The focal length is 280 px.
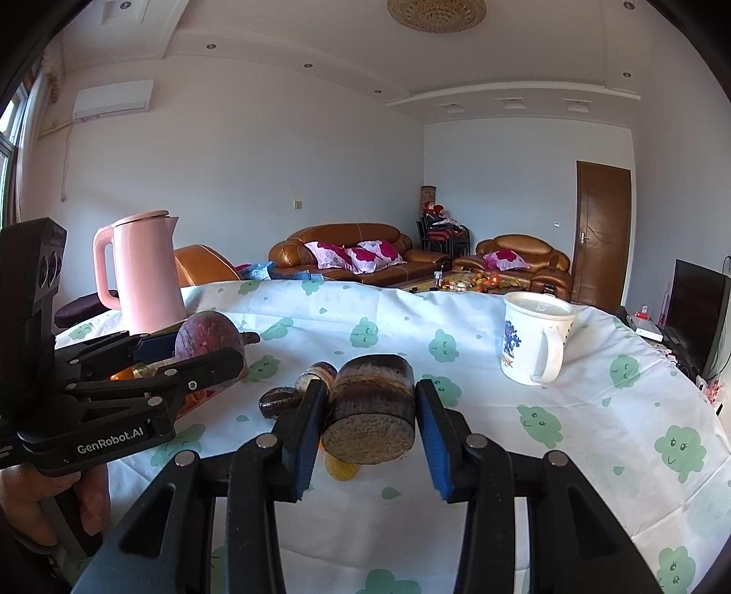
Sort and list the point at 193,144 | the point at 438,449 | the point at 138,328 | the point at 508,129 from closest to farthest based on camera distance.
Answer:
the point at 438,449 → the point at 138,328 → the point at 193,144 → the point at 508,129

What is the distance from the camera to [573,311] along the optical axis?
268 mm

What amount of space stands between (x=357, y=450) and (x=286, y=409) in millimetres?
152

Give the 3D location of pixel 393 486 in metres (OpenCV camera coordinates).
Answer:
(0.018, 0.125, 0.177)

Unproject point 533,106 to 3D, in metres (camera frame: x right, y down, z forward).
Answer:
(2.274, -2.882, 2.557)

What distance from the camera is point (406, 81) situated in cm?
271.7

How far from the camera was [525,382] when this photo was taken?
0.972 ft

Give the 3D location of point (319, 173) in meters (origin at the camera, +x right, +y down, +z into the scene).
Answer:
(-0.583, -1.656, 2.958)

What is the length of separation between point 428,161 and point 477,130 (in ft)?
3.439

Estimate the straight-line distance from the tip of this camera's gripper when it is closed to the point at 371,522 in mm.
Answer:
102

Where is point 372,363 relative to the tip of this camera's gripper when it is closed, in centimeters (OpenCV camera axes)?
(0.0, -1.6, -1.5)

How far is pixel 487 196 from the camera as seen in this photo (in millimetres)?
3765

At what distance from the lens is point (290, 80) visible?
2.285 metres

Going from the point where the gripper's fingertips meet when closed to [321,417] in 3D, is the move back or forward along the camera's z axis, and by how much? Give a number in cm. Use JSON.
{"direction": "back", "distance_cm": 3.0}

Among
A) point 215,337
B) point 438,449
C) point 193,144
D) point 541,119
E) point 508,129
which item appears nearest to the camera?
point 438,449

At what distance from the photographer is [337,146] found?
3037 millimetres

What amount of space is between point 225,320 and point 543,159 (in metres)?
4.503

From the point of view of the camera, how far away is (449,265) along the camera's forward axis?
3588 millimetres

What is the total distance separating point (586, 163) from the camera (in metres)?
2.609

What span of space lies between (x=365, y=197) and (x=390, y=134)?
1.216 metres

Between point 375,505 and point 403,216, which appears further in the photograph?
point 403,216

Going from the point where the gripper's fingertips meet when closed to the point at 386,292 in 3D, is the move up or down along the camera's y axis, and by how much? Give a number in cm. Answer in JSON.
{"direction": "up", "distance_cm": 7.4}

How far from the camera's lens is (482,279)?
203.1 centimetres

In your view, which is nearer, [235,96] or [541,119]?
[235,96]

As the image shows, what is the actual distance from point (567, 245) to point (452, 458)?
427.7 centimetres

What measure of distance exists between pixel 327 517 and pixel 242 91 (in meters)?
3.298

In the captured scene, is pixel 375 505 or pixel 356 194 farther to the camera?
pixel 356 194
